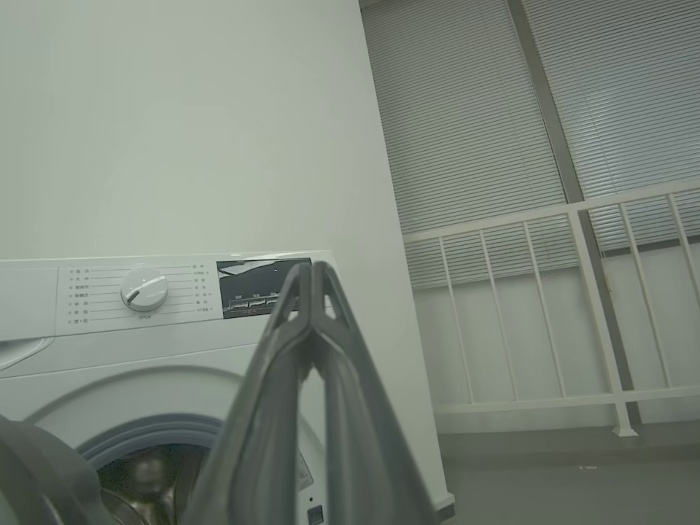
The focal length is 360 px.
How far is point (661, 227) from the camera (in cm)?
140.1
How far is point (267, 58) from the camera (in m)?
1.223
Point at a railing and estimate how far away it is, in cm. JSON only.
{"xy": [665, 192], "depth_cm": 135.9}
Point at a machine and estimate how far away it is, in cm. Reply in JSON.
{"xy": [95, 347], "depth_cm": 42.3}
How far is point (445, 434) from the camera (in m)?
1.759
